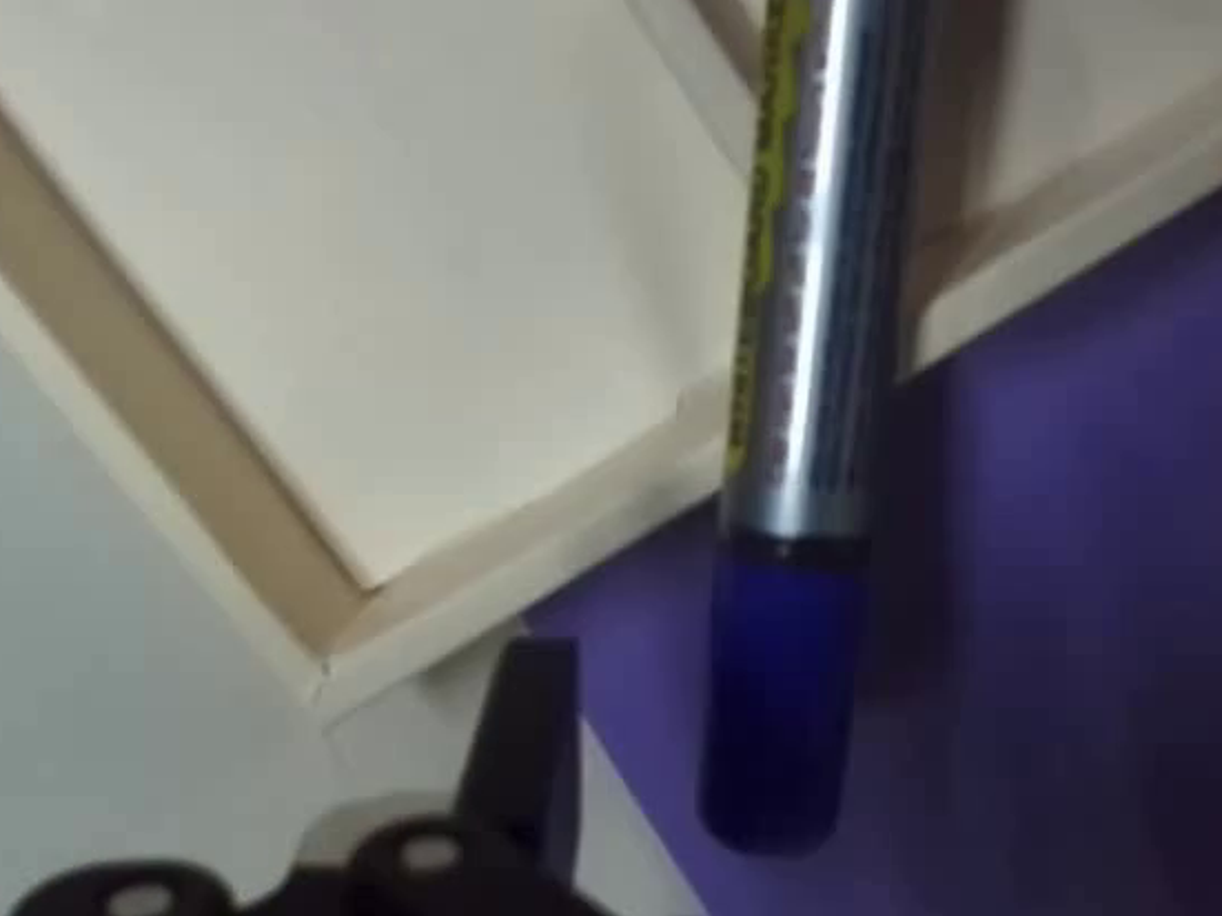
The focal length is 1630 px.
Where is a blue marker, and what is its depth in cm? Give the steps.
Pixel: (834, 200)
Edge pixels: (742, 271), (901, 287)
Size in pixels = sqrt((901 - 742)**2 + (287 - 271)**2) = 160 px
Actual size ~ 1.8 cm
Depth = focal length * actual size / size in pixels = 1630 * 1.8 / 160 = 18.3 cm
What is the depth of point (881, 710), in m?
0.236
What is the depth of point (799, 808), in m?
0.204
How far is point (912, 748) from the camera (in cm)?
23.7
